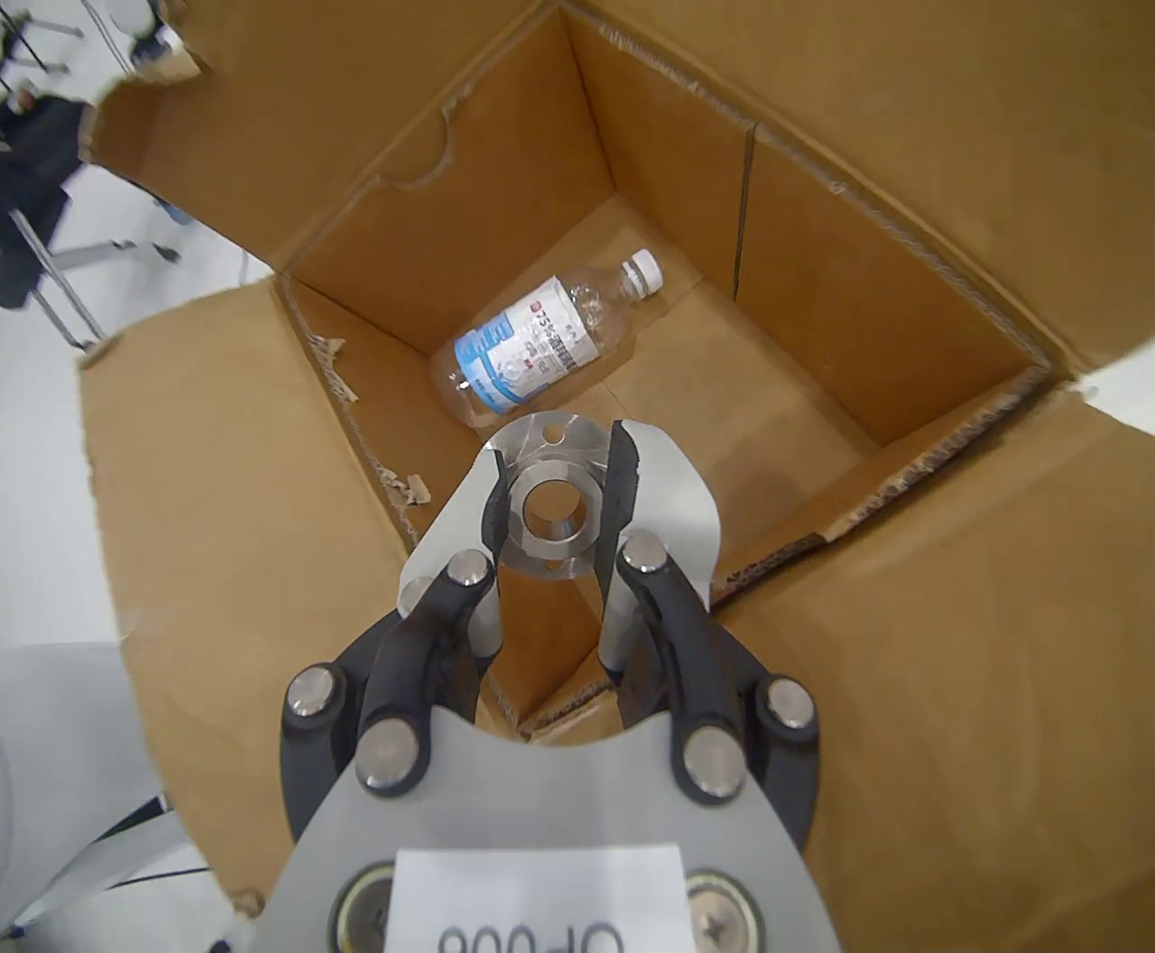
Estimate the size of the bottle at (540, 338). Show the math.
Physical size ≈ 18.3 cm
Edges: (443, 400), (658, 265)
Size in pixels = √((658 − 443)² + (400 − 265)²) = 254 px
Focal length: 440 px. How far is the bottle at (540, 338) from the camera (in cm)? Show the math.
Depth = focal length × physical size ÷ size in pixels = 440 × 18.3 ÷ 254 = 31.7 cm
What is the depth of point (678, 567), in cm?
8.5
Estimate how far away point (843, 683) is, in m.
0.118
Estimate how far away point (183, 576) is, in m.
0.179
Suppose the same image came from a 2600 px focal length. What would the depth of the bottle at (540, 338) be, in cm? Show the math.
Depth = focal length × physical size ÷ size in pixels = 2600 × 18.3 ÷ 254 = 187.3 cm
